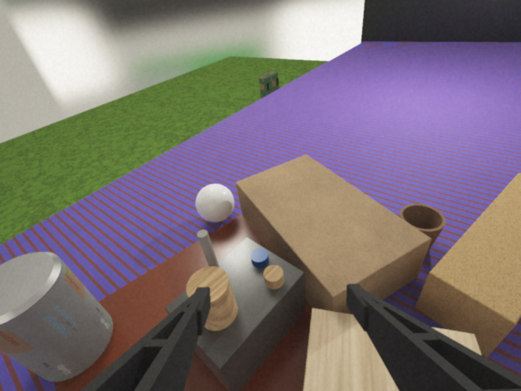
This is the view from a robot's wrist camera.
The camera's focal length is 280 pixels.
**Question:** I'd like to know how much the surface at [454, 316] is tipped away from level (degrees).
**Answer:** 90

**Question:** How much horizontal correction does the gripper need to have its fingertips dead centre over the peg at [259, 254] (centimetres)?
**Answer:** 10.6

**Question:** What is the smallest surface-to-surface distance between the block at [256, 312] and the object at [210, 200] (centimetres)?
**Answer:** 9.5

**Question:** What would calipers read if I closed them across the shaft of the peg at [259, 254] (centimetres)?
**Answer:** 1.7

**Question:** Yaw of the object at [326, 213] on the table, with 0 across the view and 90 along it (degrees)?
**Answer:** 62

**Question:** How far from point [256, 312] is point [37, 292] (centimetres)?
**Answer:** 17.5

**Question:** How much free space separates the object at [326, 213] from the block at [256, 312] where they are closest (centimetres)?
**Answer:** 0.6

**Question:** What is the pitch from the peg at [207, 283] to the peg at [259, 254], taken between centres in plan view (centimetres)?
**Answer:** 6.2

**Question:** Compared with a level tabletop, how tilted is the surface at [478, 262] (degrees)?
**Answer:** 0

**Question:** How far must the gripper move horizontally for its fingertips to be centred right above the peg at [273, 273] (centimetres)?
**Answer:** 8.1

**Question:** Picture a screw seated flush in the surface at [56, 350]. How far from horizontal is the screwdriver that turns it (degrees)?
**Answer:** 0

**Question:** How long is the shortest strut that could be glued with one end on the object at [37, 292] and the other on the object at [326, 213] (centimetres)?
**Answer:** 19.6

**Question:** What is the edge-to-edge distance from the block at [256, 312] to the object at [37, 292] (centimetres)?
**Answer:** 8.1

